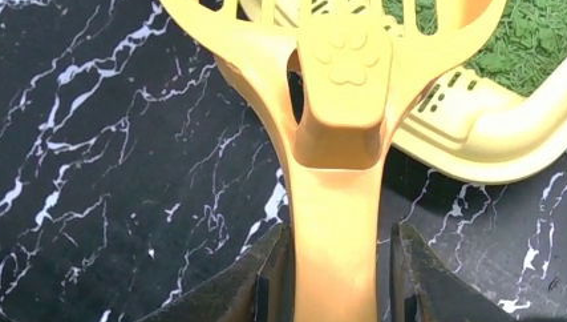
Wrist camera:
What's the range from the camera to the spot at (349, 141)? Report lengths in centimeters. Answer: Depth: 11.8 centimeters.
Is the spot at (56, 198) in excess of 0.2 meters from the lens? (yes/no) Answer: yes
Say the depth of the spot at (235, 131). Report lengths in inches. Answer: It's about 19.1 inches away.
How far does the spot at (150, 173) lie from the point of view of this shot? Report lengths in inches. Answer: It's about 19.2 inches away.
